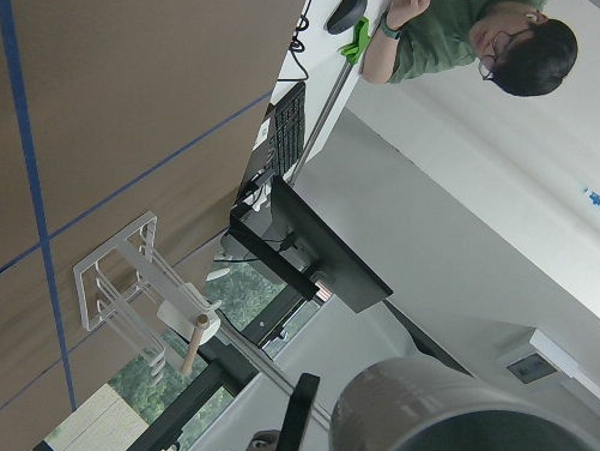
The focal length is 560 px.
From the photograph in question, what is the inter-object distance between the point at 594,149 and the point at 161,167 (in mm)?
2461

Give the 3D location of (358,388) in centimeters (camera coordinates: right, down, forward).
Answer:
(2.3, 6.4, 21.9)

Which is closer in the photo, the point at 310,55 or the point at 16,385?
the point at 16,385

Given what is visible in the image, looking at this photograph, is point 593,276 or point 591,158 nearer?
point 593,276

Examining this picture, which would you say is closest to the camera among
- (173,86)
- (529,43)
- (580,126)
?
(173,86)

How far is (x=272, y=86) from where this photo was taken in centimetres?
82.3

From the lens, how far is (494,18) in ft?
4.56

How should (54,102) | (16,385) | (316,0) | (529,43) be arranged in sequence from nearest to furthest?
(54,102)
(16,385)
(316,0)
(529,43)

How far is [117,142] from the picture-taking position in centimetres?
58.5

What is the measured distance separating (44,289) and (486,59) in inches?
47.09

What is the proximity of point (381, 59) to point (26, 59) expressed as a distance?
3.934 ft

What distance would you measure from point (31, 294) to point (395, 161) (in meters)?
1.98

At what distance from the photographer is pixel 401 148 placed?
2430 millimetres

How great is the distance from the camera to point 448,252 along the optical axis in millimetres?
2600

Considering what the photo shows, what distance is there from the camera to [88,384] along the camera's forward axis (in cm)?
118.9

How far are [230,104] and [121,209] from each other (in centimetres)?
19.9

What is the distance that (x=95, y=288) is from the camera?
820 millimetres

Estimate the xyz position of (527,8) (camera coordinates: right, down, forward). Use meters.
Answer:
(0.563, -0.535, 1.371)

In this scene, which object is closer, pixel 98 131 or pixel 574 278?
pixel 98 131

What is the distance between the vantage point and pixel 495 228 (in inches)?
92.87

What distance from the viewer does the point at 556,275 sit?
232.7 cm

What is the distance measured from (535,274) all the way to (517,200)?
33.6 centimetres

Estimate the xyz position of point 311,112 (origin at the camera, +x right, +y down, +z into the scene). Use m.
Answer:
(0.032, -0.301, 1.475)
